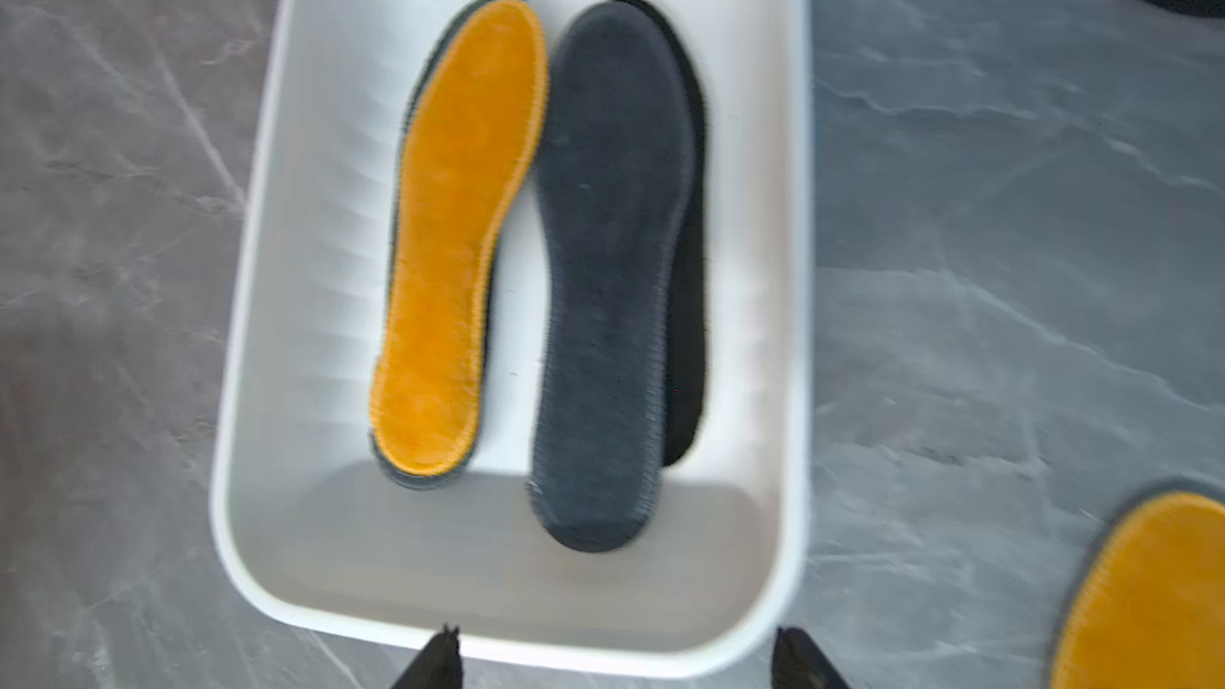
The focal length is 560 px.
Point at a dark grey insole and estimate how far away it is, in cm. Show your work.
Pixel: (621, 157)
Endpoints: (601, 550), (626, 2)
Size in pixels = sqrt((626 - 601)^2 + (550 - 2)^2) = 549 px
Physical size: about 26.4 cm
Depth = focal length * physical size / size in pixels = 560 * 26.4 / 549 = 26.9 cm
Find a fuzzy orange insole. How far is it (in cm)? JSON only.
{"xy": [471, 139], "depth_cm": 29.1}
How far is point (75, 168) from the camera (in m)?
0.399
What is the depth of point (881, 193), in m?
0.276
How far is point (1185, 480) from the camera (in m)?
0.234
